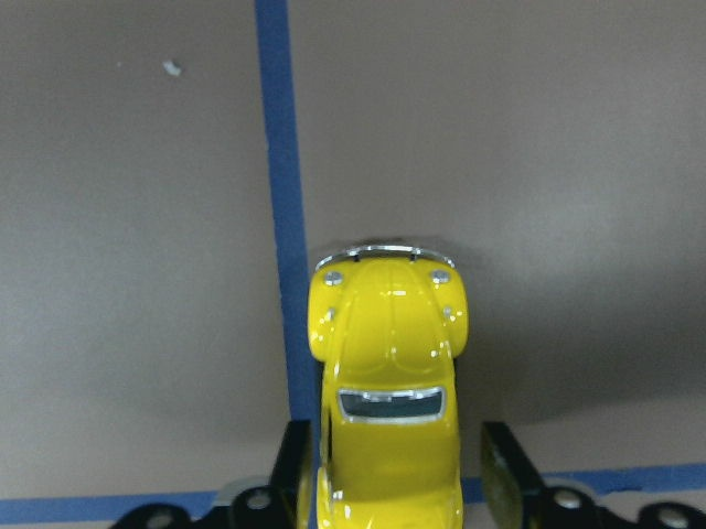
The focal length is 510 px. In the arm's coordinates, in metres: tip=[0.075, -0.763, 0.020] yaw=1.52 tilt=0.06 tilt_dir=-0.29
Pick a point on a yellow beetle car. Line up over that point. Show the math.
Yellow beetle car: at (388, 308)
Going straight down, the gripper lands at: (395, 449)
Offset right in the picture ~ -0.002 m
Offset up in the picture ~ 0.048 m
Picture right, in the arm's axes = (cos(yaw), sin(yaw)) = (cos(1.52), sin(1.52)) = (0.051, 0.999)
Picture up, in the arm's axes = (-sin(yaw), cos(yaw)) = (-0.999, 0.051)
Move = offset right * picture right + offset up * picture up = -0.002 * (0.051, 0.999) + 0.048 * (-0.999, 0.051) = (-0.048, 0.000) m
New position = tip + move = (0.075, -0.763) + (-0.048, 0.000) = (0.027, -0.763) m
Distance to move = sqrt((-0.048)**2 + 0.000**2) = 0.048 m
Lined up already (within 0.02 m)? 0.048 >= 0.02, so no
